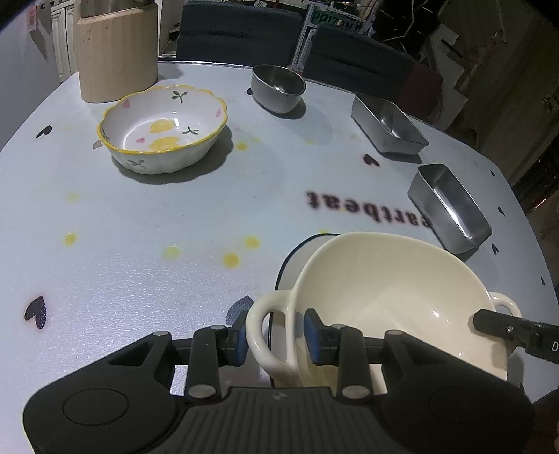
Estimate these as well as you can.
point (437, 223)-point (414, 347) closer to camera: point (414, 347)
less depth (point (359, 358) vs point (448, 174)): point (359, 358)
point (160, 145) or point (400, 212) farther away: point (400, 212)
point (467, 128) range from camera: 203 cm
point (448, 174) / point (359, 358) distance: 41 cm
